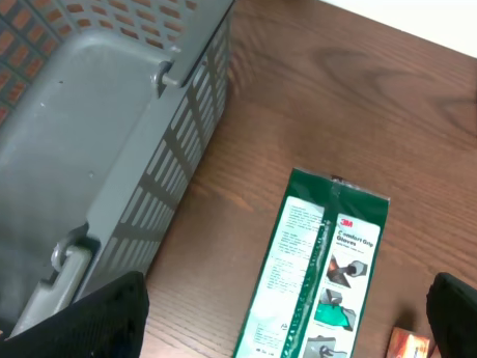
Prompt: Relative to the gripper's current aim, how far over and up or down is the green packet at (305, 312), in inches? A rough figure will do.
Response: 1 inch right and 10 inches down.

Prompt: how much further does the gripper need to advance to be level with the green packet
In inches, please. A rough figure will do.
Response: 9 inches.

